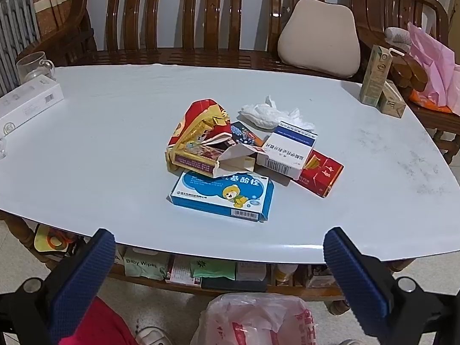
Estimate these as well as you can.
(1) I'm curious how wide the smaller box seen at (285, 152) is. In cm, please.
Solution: 6.0 cm
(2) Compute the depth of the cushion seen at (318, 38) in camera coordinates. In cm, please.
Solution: 111.4 cm
